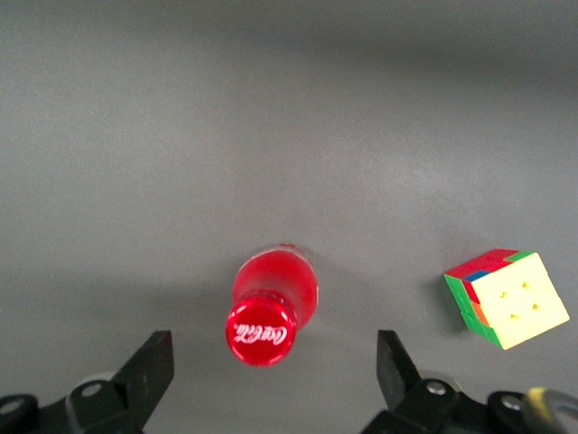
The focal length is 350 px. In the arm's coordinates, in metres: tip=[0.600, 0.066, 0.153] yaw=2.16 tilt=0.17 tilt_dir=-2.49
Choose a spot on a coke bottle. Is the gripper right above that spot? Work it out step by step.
Coke bottle: at (267, 311)
Where the gripper would land: (271, 336)
Error right in the picture ≈ 0.000 m
Error up in the picture ≈ 0.014 m
Picture right, in the arm's axes = (cos(yaw), sin(yaw)) = (cos(2.16), sin(2.16)) = (-0.556, 0.831)
Picture up, in the arm's axes = (-sin(yaw), cos(yaw)) = (-0.831, -0.556)
Move = error right · picture right + error up · picture up = 0.000 · (-0.556, 0.831) + 0.014 · (-0.831, -0.556) = (-0.012, -0.008) m
New position = tip + move = (0.600, 0.066) + (-0.012, -0.008) = (0.588, 0.058) m
Length of the move = √((-0.012)² + (-0.008)²) = 0.014 m
Lined up (within 0.02 m)? 0.014 < 0.02, so yes
